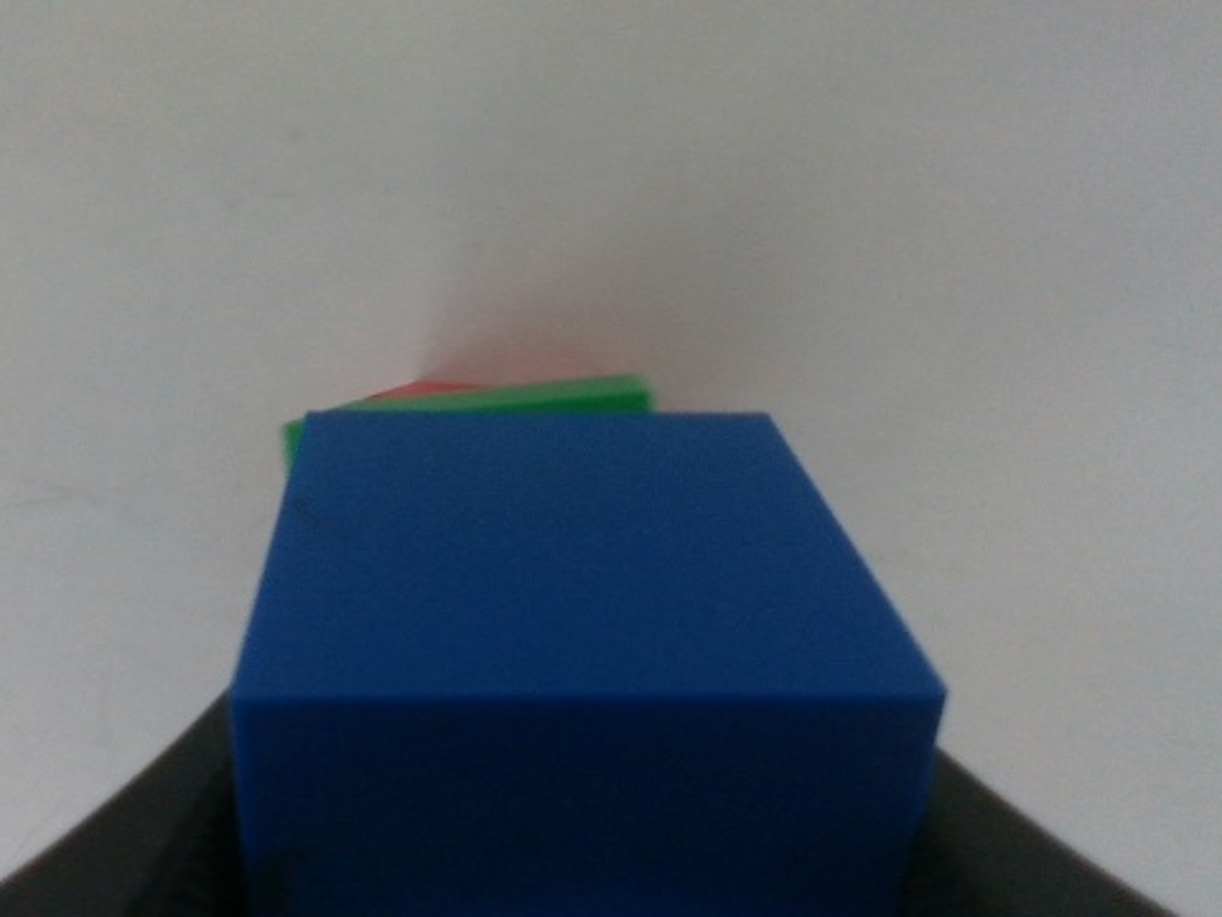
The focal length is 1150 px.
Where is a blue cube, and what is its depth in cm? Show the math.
Pixel: (589, 691)
Edges: (240, 664), (927, 664)
Apparent span = 927 − 240 = 687 px
True span ≈ 5.3 cm
Distance = focal length × true span / apparent span = 1150 × 5.3 / 687 = 8.9 cm
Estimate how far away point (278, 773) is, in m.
0.083
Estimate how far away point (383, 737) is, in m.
0.083
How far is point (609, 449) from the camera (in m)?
0.119
